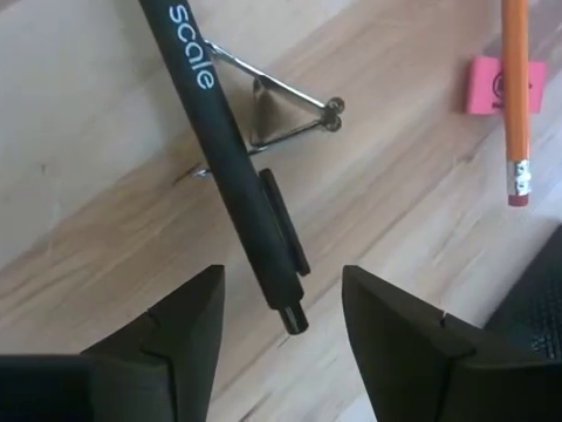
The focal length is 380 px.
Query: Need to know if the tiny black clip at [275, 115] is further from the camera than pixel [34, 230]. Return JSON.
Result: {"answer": true}
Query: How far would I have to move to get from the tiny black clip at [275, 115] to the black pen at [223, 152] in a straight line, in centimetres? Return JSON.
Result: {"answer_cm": 3}
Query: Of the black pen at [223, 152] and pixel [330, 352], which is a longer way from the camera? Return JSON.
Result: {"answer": "pixel [330, 352]"}
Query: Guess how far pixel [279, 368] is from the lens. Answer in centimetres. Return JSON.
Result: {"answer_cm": 14}
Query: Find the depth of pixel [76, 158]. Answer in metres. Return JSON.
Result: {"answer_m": 0.09}
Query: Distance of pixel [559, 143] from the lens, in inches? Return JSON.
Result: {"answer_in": 8}
